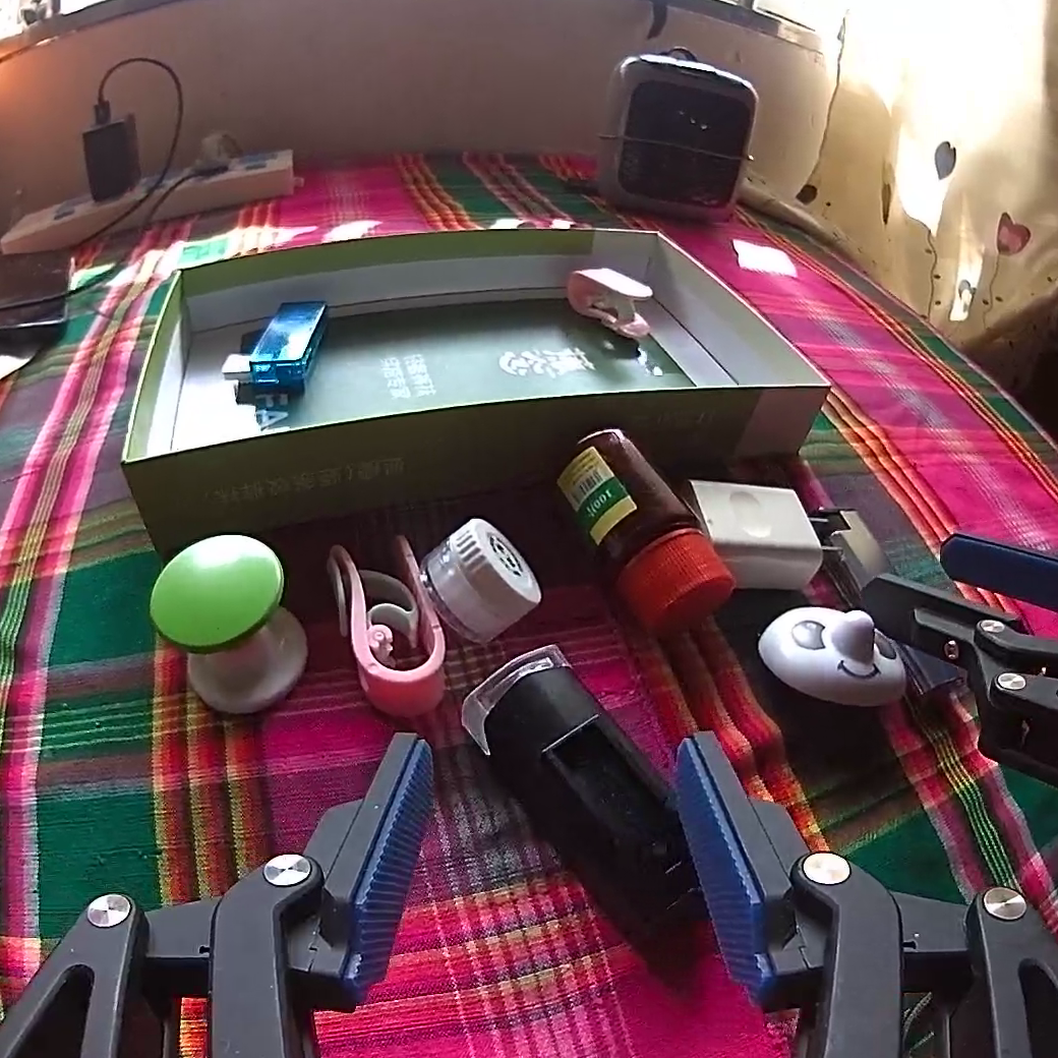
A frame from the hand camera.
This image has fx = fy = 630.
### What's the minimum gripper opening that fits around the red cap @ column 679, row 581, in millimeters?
Close to 27 mm.

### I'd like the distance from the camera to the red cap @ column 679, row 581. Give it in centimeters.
15.6 cm.

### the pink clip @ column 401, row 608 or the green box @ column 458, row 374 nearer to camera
the pink clip

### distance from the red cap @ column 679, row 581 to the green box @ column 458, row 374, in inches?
roughly 5.4 in

